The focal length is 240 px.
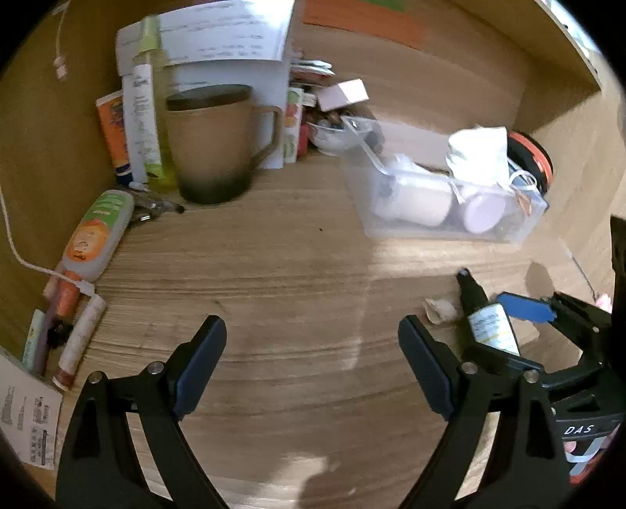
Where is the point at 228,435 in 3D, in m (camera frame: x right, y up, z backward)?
(-0.046, -0.100, -0.098)

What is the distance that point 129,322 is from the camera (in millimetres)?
133

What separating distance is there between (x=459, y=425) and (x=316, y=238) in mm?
186

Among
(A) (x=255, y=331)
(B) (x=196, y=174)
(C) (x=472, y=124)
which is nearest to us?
(A) (x=255, y=331)

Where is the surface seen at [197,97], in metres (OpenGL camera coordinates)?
(-0.097, 0.132, -0.156)

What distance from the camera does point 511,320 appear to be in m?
0.16

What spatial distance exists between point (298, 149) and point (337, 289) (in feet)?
0.69

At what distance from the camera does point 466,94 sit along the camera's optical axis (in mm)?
335

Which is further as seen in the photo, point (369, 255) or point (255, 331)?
point (369, 255)

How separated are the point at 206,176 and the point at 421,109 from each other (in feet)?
1.33

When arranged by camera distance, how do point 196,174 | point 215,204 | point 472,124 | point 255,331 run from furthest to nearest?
point 472,124 > point 215,204 > point 196,174 > point 255,331

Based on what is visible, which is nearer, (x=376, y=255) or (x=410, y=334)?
(x=410, y=334)

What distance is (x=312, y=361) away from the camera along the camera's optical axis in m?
0.14

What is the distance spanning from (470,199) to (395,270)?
0.11 meters

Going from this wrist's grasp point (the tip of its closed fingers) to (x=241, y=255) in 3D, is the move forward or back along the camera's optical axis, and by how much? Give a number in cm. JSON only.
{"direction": "forward", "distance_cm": 6.1}

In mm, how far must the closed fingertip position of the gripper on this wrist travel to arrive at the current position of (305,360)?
32

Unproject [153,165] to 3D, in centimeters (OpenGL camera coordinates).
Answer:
(-18.2, 10.1, -21.8)

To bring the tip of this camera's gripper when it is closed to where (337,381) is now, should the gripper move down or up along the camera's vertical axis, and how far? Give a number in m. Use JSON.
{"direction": "down", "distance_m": 0.042}

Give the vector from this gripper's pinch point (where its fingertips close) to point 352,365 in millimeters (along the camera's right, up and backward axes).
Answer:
(25, -35, -6)

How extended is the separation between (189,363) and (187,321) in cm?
8.5

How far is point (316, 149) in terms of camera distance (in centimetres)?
36.3

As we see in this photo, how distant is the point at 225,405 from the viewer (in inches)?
4.36

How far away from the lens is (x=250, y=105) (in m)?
0.20

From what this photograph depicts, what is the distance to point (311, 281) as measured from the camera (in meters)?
0.18

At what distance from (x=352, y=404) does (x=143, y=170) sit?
328mm

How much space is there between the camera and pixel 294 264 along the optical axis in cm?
19.1

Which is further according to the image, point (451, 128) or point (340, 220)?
point (451, 128)
